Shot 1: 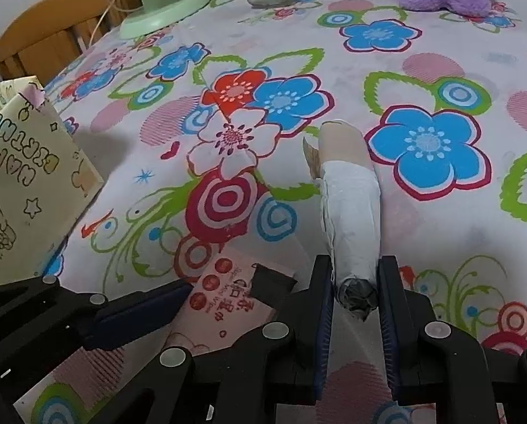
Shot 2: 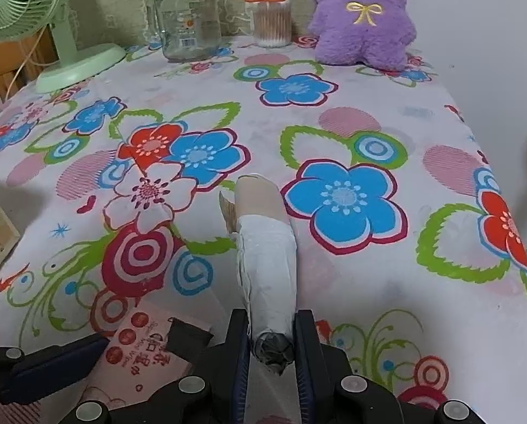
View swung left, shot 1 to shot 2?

no

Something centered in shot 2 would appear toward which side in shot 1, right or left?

right

